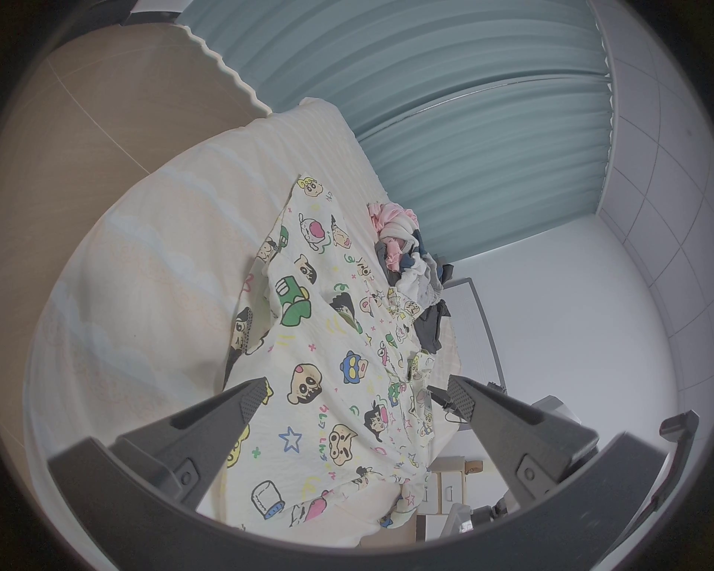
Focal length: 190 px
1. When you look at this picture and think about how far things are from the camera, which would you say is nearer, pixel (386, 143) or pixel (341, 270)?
pixel (341, 270)
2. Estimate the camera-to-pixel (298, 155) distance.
12.6 in
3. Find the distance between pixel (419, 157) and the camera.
48.5 in
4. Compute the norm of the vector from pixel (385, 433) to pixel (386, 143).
60.5 in
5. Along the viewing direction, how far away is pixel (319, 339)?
8.1 in
